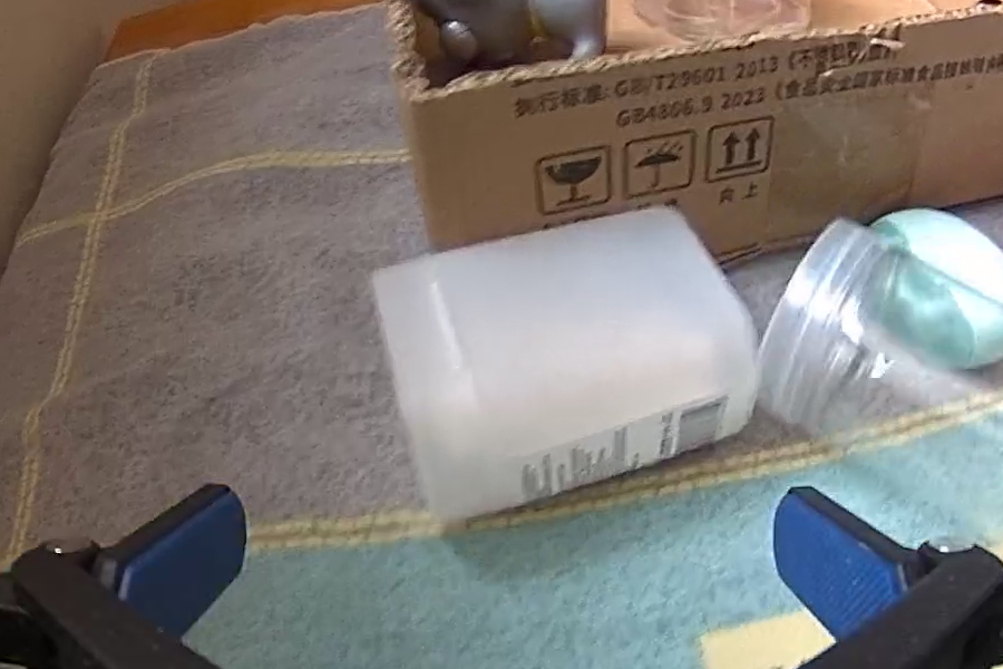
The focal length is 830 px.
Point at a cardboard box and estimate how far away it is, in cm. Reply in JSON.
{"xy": [955, 54], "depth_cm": 21.4}
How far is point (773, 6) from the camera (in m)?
0.31
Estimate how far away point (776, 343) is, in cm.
19.4
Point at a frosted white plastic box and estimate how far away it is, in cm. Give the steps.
Position in the image: (553, 360)
Opposite edges: (398, 399), (746, 312)
Span in the image = √((746 - 398)² + (399 - 312)²) = 359 px
Actual span ≈ 8.2 cm
Depth = focal length × actual span / span in the image = 830 × 8.2 / 359 = 19.0 cm
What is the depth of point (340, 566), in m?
0.19
